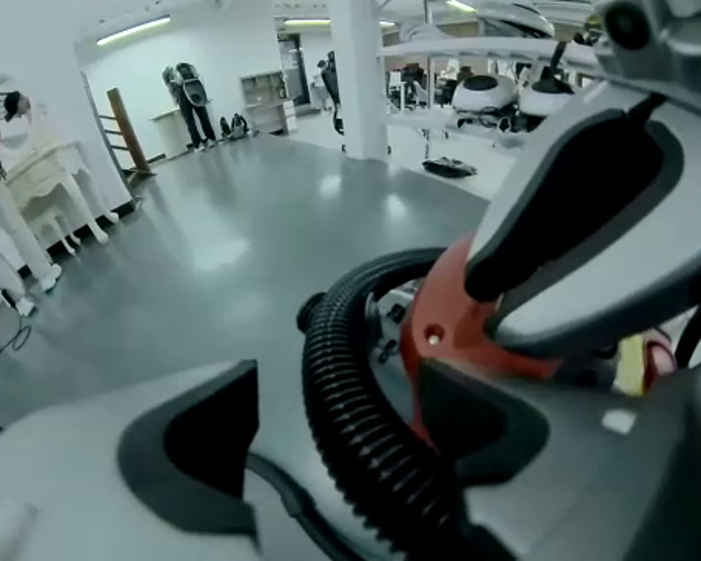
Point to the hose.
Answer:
(338, 347)

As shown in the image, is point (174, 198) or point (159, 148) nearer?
point (174, 198)

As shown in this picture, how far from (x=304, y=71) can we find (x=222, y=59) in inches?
135.27

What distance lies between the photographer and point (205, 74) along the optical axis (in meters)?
2.787

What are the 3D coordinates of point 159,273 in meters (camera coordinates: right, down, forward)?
(-0.934, -0.005, 0.941)

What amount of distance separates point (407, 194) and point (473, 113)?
551 mm

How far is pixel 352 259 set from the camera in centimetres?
87.8

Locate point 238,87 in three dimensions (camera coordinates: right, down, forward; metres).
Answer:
(-2.169, -3.685, 3.246)

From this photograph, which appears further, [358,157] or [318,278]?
[358,157]

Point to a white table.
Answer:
(45, 185)

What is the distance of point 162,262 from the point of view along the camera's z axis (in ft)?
3.274

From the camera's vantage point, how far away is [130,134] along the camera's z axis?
6.660 ft

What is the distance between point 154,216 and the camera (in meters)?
1.419

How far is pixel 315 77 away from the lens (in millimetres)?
5403

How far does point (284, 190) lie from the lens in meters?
1.395

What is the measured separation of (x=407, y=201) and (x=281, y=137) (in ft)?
8.191

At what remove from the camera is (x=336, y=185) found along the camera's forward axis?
1.344 metres

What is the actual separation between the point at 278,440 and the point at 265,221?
3.272ft

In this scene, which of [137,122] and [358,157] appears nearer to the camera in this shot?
[358,157]
